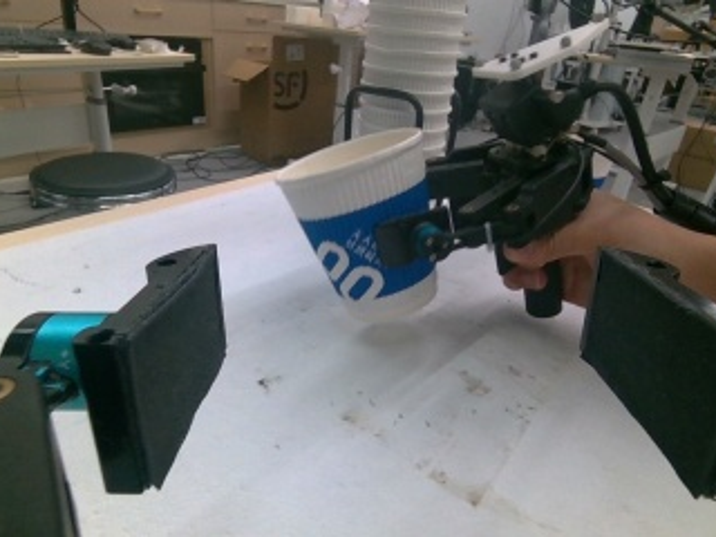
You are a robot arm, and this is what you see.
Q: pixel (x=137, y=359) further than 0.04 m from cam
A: Yes
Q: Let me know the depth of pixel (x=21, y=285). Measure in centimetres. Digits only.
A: 32.1
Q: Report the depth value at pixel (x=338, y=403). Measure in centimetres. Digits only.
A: 25.1
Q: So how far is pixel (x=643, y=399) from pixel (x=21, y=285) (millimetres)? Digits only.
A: 362
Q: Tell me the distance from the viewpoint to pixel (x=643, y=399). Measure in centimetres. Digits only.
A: 8.4
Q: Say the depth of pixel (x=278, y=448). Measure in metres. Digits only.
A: 0.222
